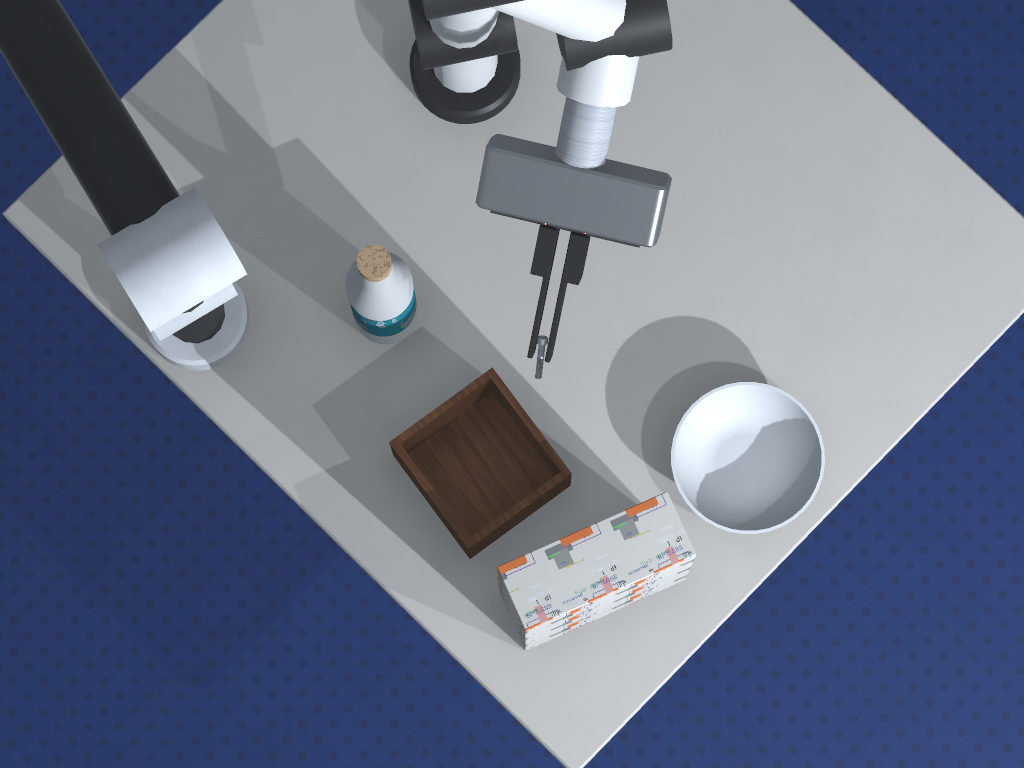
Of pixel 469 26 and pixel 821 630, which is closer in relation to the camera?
pixel 469 26

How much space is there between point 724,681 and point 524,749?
0.238 metres

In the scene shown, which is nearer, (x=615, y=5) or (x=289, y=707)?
(x=615, y=5)

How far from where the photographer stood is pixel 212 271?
7.091 ft

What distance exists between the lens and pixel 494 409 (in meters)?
2.868

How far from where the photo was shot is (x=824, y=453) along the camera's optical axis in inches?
111.00

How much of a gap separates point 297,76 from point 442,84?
14.5 centimetres

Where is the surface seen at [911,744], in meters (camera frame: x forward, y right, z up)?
(3.451, 0.449, -0.405)

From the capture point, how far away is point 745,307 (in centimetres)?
288.6

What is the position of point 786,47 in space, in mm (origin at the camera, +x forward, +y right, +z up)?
(2929, 262, 321)

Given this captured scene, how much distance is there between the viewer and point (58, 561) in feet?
11.456

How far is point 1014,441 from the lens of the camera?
3.510 meters

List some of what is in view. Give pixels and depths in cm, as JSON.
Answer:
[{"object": "bowl", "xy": [747, 457], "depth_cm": 285.7}, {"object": "box", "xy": [595, 570], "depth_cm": 264.6}]

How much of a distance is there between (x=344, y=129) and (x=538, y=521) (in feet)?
1.371

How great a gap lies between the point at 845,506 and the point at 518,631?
0.800 meters

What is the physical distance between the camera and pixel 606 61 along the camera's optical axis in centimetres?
247.3

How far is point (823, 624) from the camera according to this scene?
347.5cm

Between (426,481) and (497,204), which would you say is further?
(426,481)
